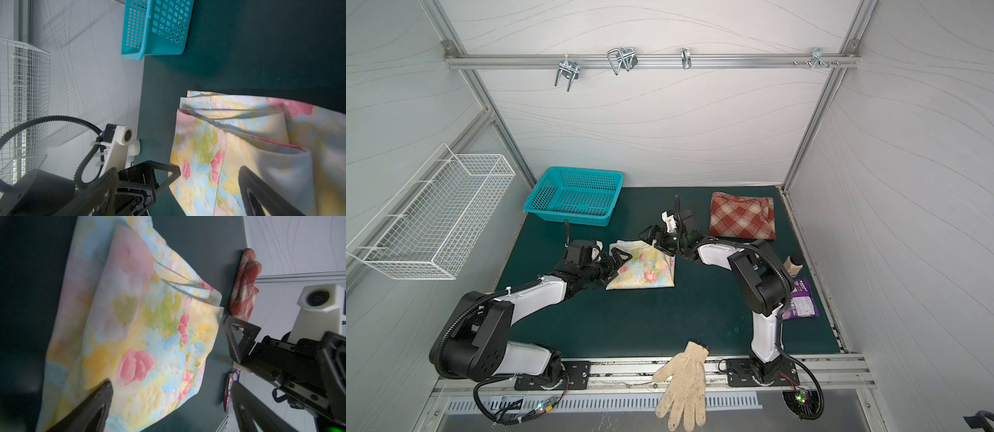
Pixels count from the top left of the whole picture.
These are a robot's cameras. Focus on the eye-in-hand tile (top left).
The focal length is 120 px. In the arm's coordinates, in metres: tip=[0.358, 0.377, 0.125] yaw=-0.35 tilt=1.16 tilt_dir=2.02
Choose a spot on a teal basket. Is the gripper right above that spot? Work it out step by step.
Teal basket: pixel (155, 28)
Going straight down, the gripper lands at: (237, 162)
Error right in the picture: about -0.088 m
Error up in the picture: about 0.205 m
Picture right, in the arm's axes = (cos(yaw), sin(yaw)) = (cos(-0.35), sin(-0.35)) = (0.939, -0.343)
Picture up, in the arm's axes = (-sin(yaw), cos(yaw)) = (0.343, 0.939)
Move = error right * picture right + error up * picture up = -0.088 * (0.939, -0.343) + 0.205 * (0.343, 0.939) = (-0.012, 0.223) m
Goal = tip + move = (0.358, 0.377) + (-0.012, 0.223) = (0.346, 0.600) m
Length of the move = sqrt((-0.012)^2 + 0.223^2) = 0.223 m
Lined up (within 0.02 m)? 0.223 >= 0.02, so no
